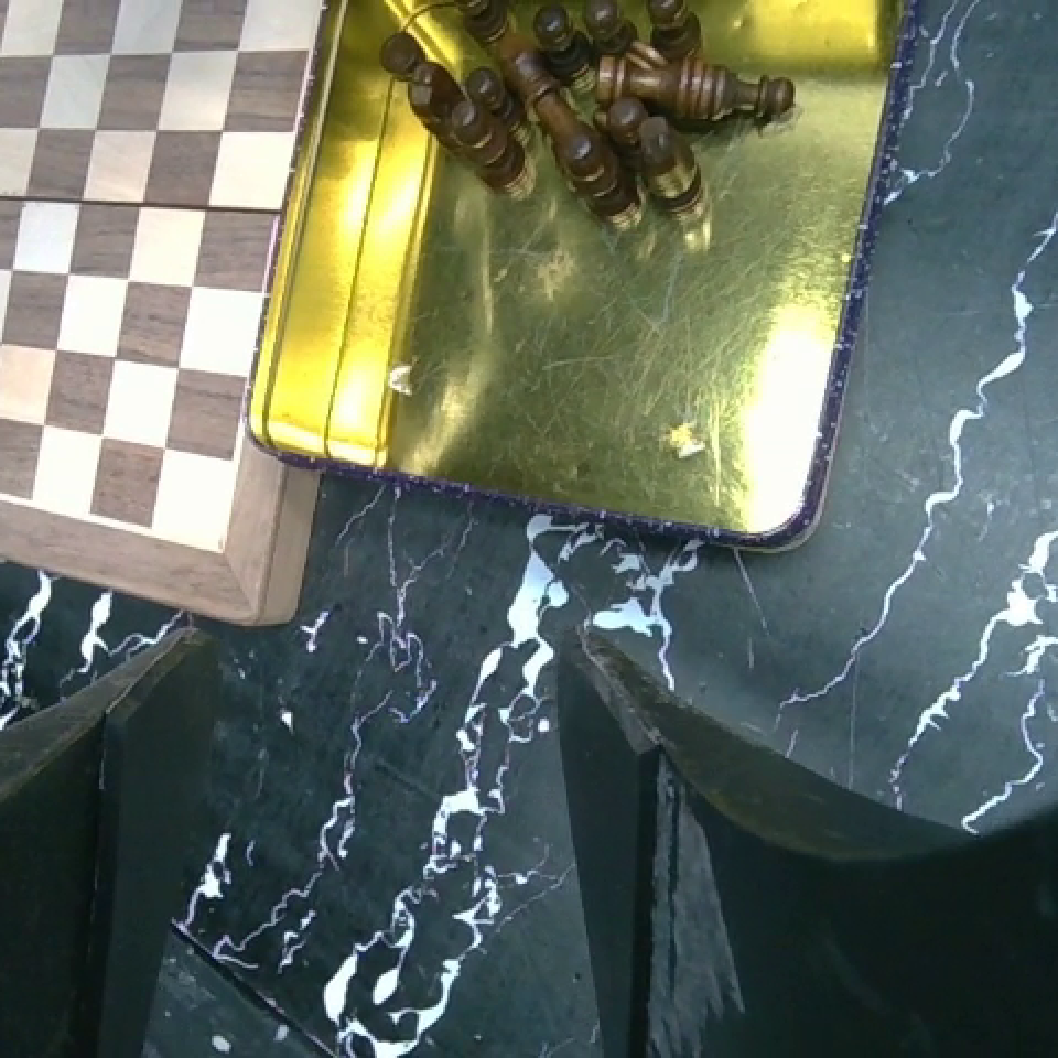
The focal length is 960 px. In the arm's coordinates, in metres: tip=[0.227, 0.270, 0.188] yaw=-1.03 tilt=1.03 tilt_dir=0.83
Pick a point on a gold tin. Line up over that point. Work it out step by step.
Gold tin: pixel (541, 358)
Spot straight below the gripper: (632, 638)
Offset right in the picture ≈ -0.025 m
Offset up in the picture ≈ 0.092 m
Picture right, in the arm's axes = (cos(yaw), sin(yaw)) = (cos(-1.03), sin(-1.03)) = (0.515, -0.857)
Picture up, in the arm's axes = (-sin(yaw), cos(yaw)) = (0.857, 0.515)
Move = offset right × picture right + offset up × picture up = -0.025 × (0.515, -0.857) + 0.092 × (0.857, 0.515) = (0.066, 0.069) m
Target = tip + move = (0.227, 0.270) + (0.066, 0.069) = (0.293, 0.339) m
Length of the move = √(0.066² + 0.069²) = 0.095 m
Lined up before moving (within 0.02 m)? 0.095 ≥ 0.02, so no
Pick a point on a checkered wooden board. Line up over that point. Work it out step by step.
Checkered wooden board: pixel (100, 100)
Spot straight below the gripper: (632, 638)
Offset right in the picture ≈ -0.194 m
Offset up in the picture ≈ 0.209 m
Picture right, in the arm's axes = (cos(yaw), sin(yaw)) = (cos(-1.03), sin(-1.03)) = (0.515, -0.857)
Picture up, in the arm's axes = (-sin(yaw), cos(yaw)) = (0.857, 0.515)
Move = offset right × picture right + offset up × picture up = -0.194 × (0.515, -0.857) + 0.209 × (0.857, 0.515) = (0.079, 0.274) m
Target = tip + move = (0.227, 0.270) + (0.079, 0.274) = (0.306, 0.544) m
Length of the move = √(0.079² + 0.274²) = 0.285 m
Lined up before moving (within 0.02 m)? 0.285 ≥ 0.02, so no
